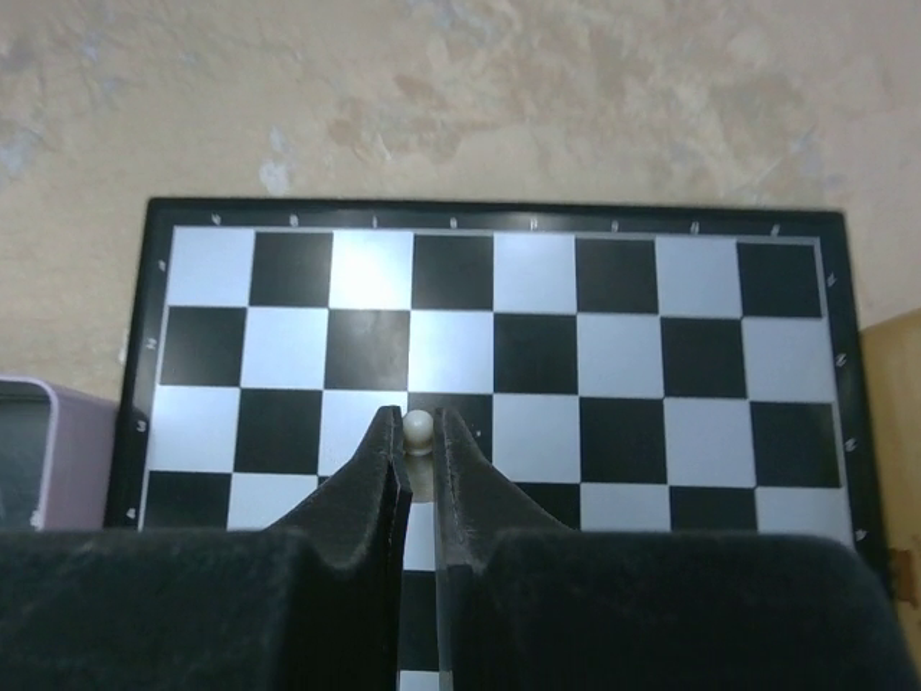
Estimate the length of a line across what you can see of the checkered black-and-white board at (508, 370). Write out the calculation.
Actual span ≈ 27.5 cm
Endpoints: (131, 349), (863, 391)
Span in the image = √((863 - 131)² + (391 - 349)²) = 733 px
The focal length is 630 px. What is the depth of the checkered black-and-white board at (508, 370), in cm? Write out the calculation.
Depth = focal length · actual span / span in the image = 630 · 27.5 / 733 = 23.6 cm
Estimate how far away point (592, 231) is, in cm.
24.4
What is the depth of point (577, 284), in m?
0.24
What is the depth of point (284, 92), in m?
0.28
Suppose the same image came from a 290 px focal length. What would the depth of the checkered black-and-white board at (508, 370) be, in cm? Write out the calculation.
Depth = focal length · actual span / span in the image = 290 · 27.5 / 733 = 10.9 cm
